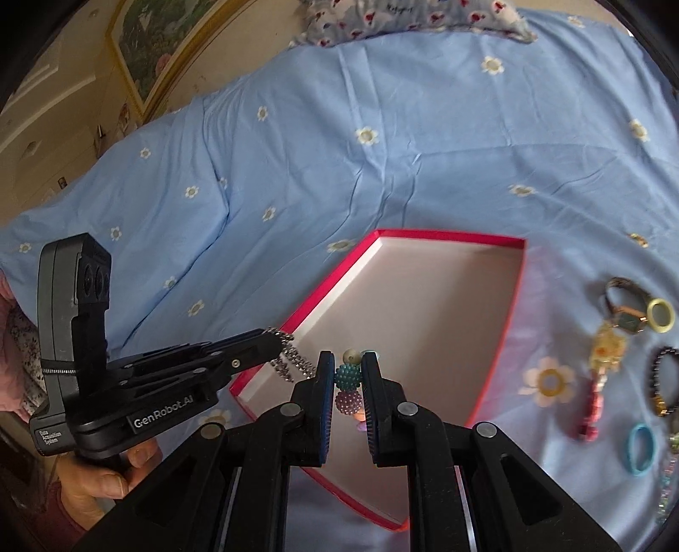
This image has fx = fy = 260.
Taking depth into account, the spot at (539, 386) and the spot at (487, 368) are 0.048 m apart.
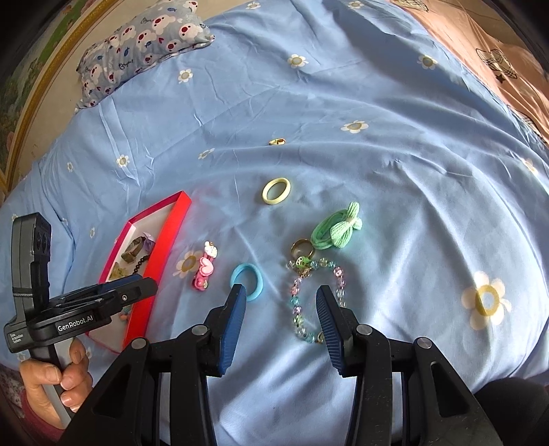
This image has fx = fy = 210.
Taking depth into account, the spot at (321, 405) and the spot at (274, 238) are 0.165 m apart.
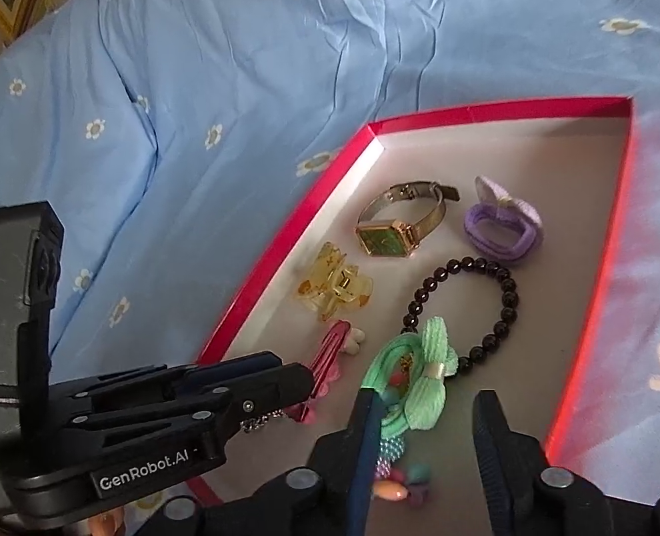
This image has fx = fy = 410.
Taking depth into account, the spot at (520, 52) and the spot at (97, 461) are 0.390 m apart.
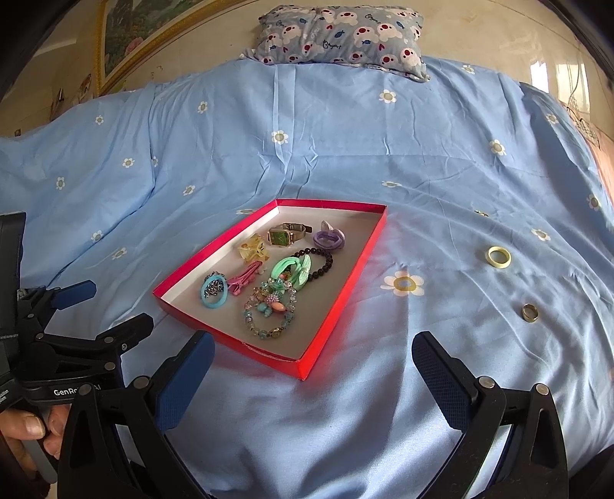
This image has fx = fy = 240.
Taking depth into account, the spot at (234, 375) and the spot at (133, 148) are 0.964 m apart.
